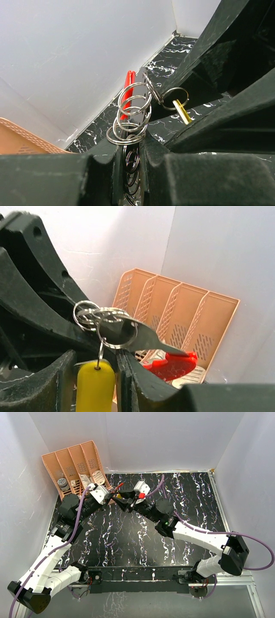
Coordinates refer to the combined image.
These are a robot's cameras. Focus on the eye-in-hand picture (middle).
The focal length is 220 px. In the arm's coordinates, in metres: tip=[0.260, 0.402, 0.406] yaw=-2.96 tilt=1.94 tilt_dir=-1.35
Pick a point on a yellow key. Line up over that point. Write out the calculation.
Yellow key: pixel (94, 393)
Where the gripper would land: (95, 352)
Offset right in the picture ≈ 0.002 m
Offset up in the picture ≈ -0.030 m
Picture right, in the arm's axes = (cos(yaw), sin(yaw)) = (cos(-2.96), sin(-2.96)) = (-0.984, -0.181)
Picture up, in the arm's axes = (-sin(yaw), cos(yaw)) = (0.181, -0.984)
Move = offset right × picture right + offset up × picture up = 0.002 × (-0.984, -0.181) + (-0.030) × (0.181, -0.984) = (-0.007, 0.029) m
Target = tip + move = (0.260, 0.402) + (-0.007, 0.029) = (0.253, 0.431) m
Length of the move = √((-0.007)² + 0.029²) = 0.030 m
Lined up already (within 0.02 m)? 0.030 ≥ 0.02, so no
